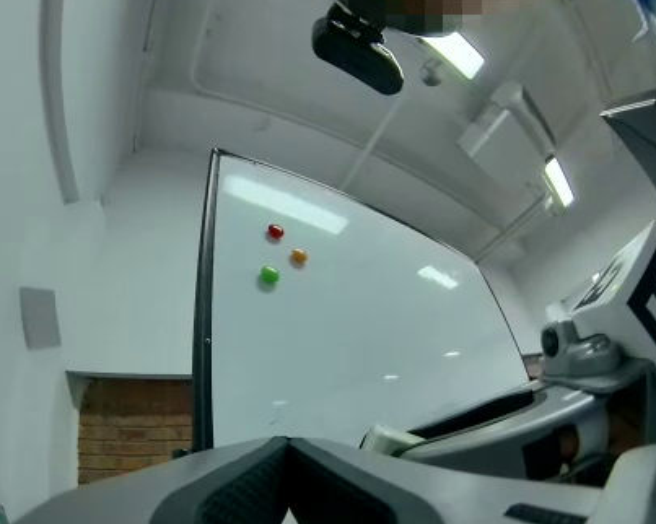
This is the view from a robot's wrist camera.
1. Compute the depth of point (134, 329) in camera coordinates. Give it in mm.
773 millimeters
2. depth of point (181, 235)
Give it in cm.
119 centimeters
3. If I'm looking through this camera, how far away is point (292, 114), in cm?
181 centimeters
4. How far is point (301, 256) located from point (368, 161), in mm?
2060 millimeters
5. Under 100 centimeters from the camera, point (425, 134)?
no
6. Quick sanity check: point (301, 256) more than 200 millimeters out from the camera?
yes
